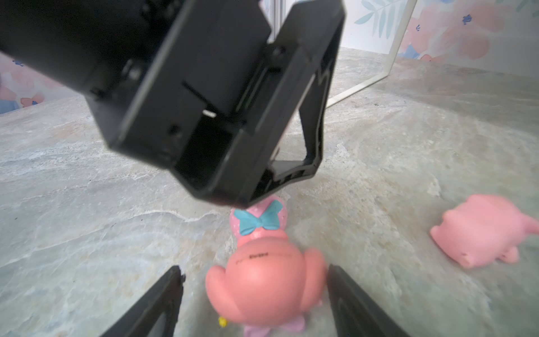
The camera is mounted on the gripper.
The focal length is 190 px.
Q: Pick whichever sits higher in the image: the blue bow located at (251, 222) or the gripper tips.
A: In the image, the blue bow located at (251, 222) appears higher than the gripper tips.
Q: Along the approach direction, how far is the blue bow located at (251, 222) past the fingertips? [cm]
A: Looks like 2.0 centimetres.
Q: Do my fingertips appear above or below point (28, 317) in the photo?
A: The fingertips appear above point (28, 317) in the photo.
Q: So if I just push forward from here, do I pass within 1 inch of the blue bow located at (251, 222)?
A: Yes.
